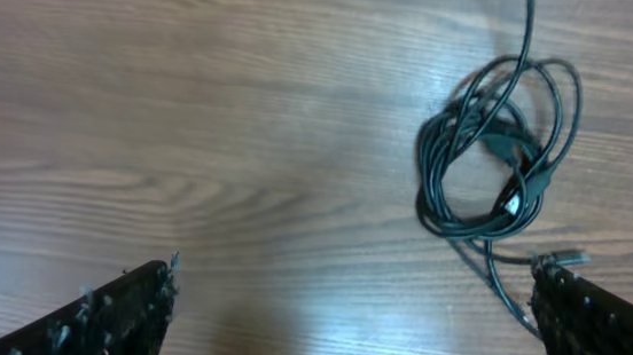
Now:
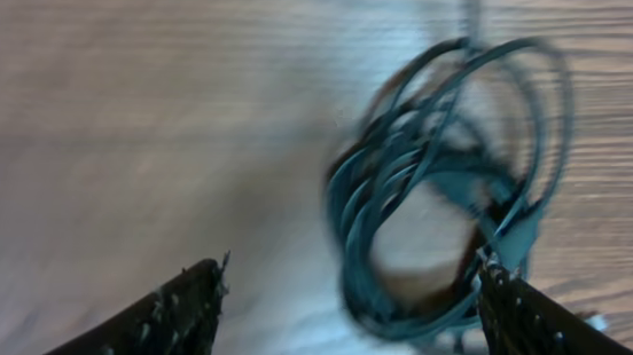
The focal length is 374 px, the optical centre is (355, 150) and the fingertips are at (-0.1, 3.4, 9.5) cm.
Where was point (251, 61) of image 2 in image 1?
[384, 54]
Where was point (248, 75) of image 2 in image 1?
[380, 62]
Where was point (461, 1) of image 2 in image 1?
[519, 34]
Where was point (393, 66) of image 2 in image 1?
[470, 68]
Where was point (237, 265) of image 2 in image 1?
[355, 179]
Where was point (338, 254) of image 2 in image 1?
[420, 181]
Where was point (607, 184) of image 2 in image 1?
[601, 164]
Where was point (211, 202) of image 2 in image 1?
[345, 136]
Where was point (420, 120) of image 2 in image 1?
[482, 103]
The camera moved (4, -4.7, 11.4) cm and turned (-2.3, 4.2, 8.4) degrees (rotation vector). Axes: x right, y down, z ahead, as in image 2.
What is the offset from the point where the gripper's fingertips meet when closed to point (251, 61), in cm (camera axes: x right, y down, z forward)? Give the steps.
In image 1: (384, 54)
Lens distortion: small
With the camera's turn undone = (384, 54) rotated by (2.3, -4.2, -8.4) degrees = (341, 37)
Parallax in x = 341 - 251 = 90 px
Pixels from centre = 341 - 355 = -14 px
Depth = (focal length × move right - pixels from centre × move ahead) / parallax = (374 × 4 - (-14) × 11.4) / 90 = (1496 - (-159.6)) / 90 = 1655.6 / 90 = 18.4 cm
Right of the camera = (x - centre x) × depth / focal length = (251 - 355) × 18.4 / 374 = -5.1 cm
Down from the camera = (y - centre y) × depth / focal length = (61 - 150) × 18.4 / 374 = -4.4 cm
From the fingertips = (right, down, depth) - fingertips = (-5.1, -4.4, 18.4) - (-0.1, 3.4, 9.5) = (-5.0, -7.8, 8.9) cm
Between the fingers? no
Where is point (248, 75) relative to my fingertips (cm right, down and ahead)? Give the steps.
In image 1: (380, 62)
Lens distortion: small
With the camera's turn undone = (380, 62) rotated by (2.3, -4.2, -8.4) degrees = (338, 45)
Parallax in x = 338 - 248 = 90 px
Pixels from centre = 338 - 355 = -17 px
Depth = (focal length × move right - pixels from centre × move ahead) / parallax = (374 × 4 - (-17) × 11.4) / 90 = (1496 - (-193.8)) / 90 = 1689.8 / 90 = 18.8 cm
Right of the camera = (x - centre x) × depth / focal length = (248 - 355) × 18.8 / 374 = -5.4 cm
Down from the camera = (y - centre y) × depth / focal length = (75 - 150) × 18.8 / 374 = -3.8 cm
From the fingertips = (right, down, depth) - fingertips = (-5.4, -3.8, 18.8) - (-0.1, 3.4, 9.5) = (-5.3, -7.2, 9.3) cm
Between the fingers? no
